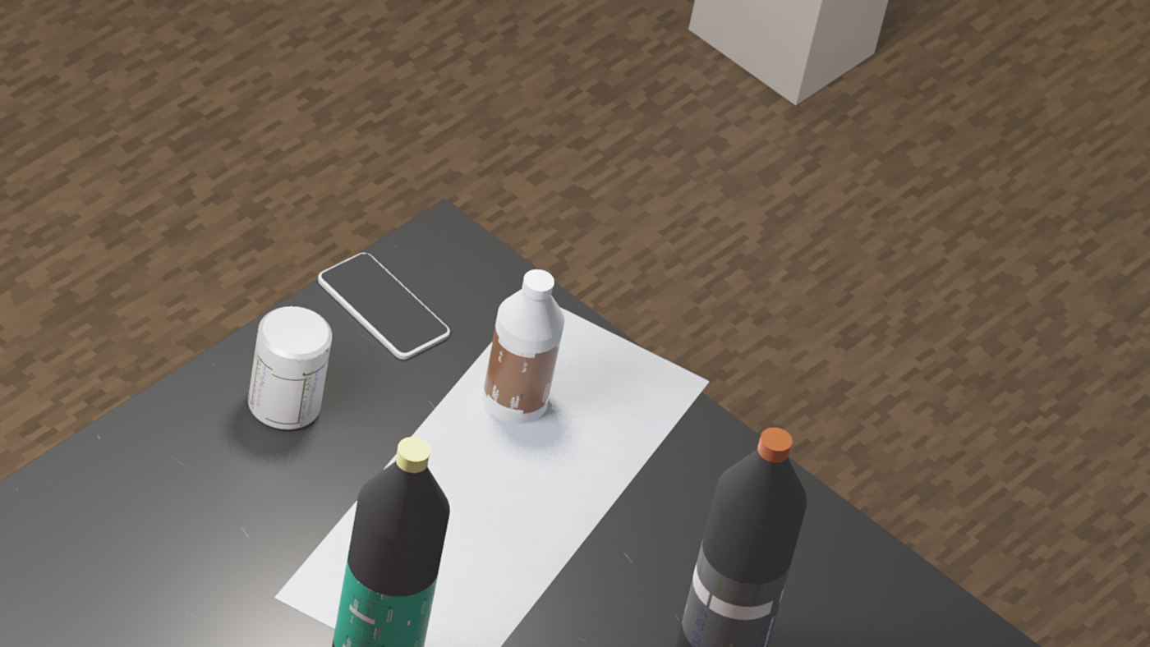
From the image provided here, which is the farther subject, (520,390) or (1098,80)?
(1098,80)

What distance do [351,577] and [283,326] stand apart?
374 millimetres

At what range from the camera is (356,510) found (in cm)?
428.1

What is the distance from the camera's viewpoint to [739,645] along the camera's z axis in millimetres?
4455

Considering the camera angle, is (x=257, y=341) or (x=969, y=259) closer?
(x=257, y=341)

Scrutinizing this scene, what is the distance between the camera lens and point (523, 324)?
4624 millimetres

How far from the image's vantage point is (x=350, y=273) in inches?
189.70

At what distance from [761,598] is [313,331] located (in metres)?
0.55

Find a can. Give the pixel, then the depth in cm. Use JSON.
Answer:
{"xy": [289, 368], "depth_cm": 458.9}

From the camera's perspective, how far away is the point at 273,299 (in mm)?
5662

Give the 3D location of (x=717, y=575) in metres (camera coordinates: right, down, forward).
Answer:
(0.136, 0.242, 4.399)

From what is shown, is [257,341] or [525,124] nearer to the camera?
[257,341]

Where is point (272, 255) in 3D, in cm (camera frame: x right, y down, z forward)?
(-37.7, -8.4, 571.6)

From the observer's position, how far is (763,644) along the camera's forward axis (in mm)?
4476

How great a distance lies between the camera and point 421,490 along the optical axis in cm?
424.7

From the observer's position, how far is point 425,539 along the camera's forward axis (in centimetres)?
426.3

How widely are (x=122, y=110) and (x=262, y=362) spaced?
52.05 inches

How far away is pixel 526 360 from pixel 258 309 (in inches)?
41.68
